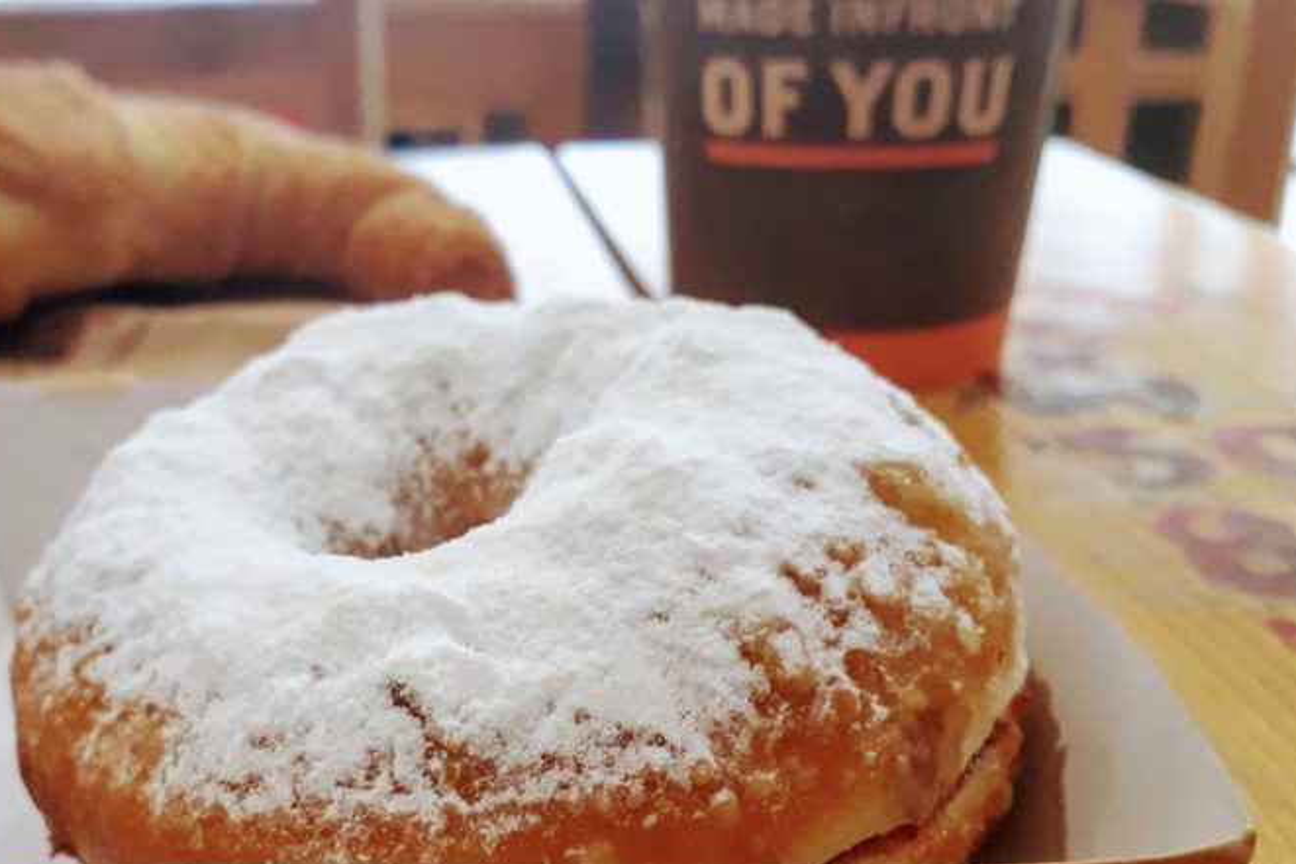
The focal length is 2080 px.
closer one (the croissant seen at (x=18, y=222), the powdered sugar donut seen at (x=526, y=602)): powdered sugar donut
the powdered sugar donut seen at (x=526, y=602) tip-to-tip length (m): 0.094
